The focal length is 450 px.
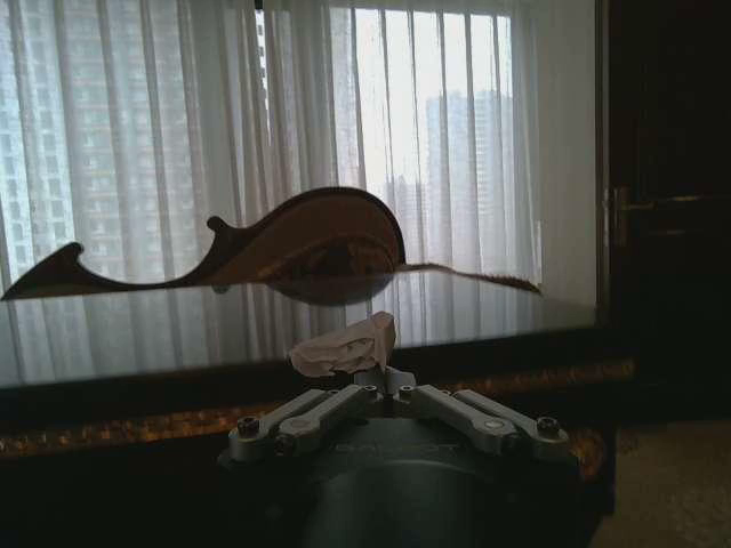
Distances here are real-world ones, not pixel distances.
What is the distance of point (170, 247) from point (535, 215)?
2152 millimetres

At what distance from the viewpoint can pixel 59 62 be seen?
2165 mm

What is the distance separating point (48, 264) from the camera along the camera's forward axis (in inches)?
67.50

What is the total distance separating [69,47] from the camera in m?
2.170

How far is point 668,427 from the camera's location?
1813 mm

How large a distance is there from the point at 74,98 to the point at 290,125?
1.069m

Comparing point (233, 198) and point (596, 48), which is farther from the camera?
point (233, 198)

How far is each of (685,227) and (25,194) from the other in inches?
117.55

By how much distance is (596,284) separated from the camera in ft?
6.193

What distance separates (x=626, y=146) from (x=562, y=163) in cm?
33.7

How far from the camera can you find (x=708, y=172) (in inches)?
68.44

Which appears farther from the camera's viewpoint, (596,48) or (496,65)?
(496,65)

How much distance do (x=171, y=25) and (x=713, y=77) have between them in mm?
2450

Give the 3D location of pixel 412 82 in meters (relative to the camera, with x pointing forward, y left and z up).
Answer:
(2.571, -0.301, 1.127)

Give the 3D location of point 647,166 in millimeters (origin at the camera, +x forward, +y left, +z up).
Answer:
(1735, -1123, 437)

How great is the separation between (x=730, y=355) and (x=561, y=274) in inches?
28.60

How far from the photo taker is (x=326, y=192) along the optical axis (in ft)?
6.213

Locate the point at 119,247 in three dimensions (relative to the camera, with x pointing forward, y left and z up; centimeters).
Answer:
(229.2, 125.0, 15.6)

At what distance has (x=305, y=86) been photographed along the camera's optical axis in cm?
245.6

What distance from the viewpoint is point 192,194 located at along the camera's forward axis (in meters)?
2.348

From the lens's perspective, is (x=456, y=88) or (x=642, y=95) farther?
(x=456, y=88)
